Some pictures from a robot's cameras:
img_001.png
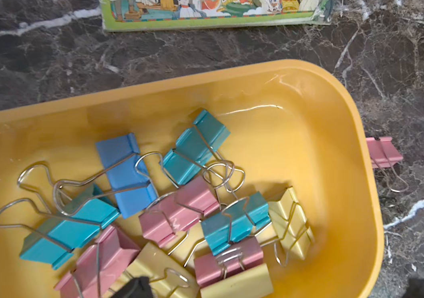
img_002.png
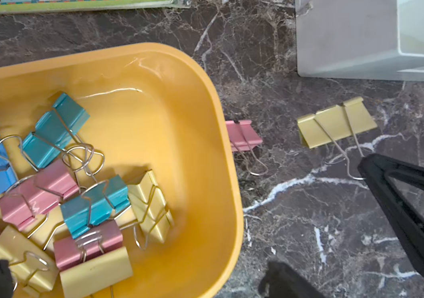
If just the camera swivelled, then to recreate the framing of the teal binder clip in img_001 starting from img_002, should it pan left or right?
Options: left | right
left
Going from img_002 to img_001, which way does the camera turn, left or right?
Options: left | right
left
